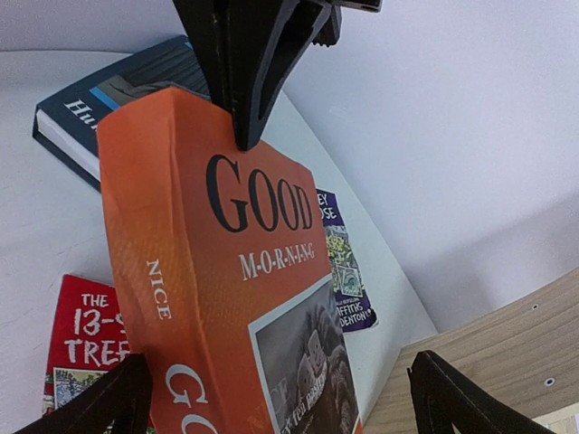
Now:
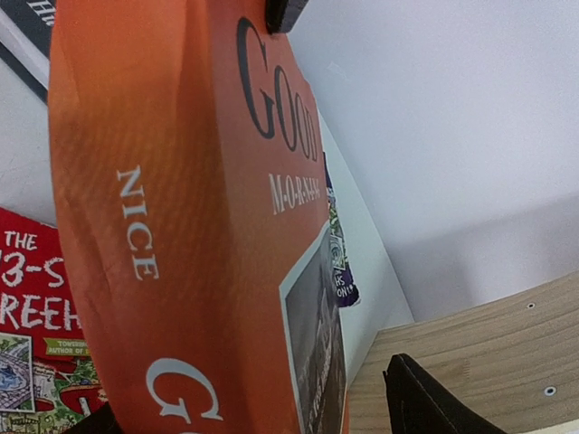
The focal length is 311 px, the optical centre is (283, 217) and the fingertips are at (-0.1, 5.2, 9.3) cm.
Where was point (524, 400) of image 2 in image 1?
[527, 392]
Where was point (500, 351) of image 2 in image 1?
[507, 352]
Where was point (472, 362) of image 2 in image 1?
[483, 364]
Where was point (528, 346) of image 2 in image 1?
[531, 345]
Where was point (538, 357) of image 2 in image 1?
[539, 353]
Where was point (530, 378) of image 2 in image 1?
[532, 372]
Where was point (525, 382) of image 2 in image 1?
[527, 377]
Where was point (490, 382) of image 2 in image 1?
[498, 380]
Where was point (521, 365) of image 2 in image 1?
[524, 362]
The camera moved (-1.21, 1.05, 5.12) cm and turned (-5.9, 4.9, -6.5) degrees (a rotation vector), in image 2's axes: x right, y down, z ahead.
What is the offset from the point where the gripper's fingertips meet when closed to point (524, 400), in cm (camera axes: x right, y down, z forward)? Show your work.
Match in image 1: (527, 392)
Lens distortion: too large to triangulate
Estimated depth ≈ 16.1 cm
Right of the camera ≈ 18.7 cm
Down from the camera ≈ 14.2 cm
From the fingertips = (right, down, depth) - fingertips = (18.7, 14.2, 16.1) - (-0.1, 5.2, 9.3) = (18.8, 9.0, 6.8) cm
Between the fingers? no
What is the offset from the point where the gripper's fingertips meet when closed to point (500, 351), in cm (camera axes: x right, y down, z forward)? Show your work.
Match in image 1: (507, 352)
Lens distortion: noticeable, but triangulation still works here
Corrected for the turn = (507, 352) rotated by (5.9, -4.9, 6.5) degrees = (448, 330)
Disparity in x = 448 - 500 = -52 px
Pixels from centre = 448 - 283 = 165 px
Depth = (focal length · move right - pixels from centre · move ahead) / disparity = (311 · (-1.21) - 165 · 5.12) / (-52) = (-376.31 - 844.8) / (-52) = -1221.11 / (-52) = 23.5 cm
Right of the camera ≈ 21.4 cm
Down from the camera ≈ 13.2 cm
From the fingertips = (right, down, depth) - fingertips = (21.4, 13.2, 23.5) - (-0.1, 5.2, 9.3) = (21.5, 8.0, 14.2) cm
Between the fingers? no
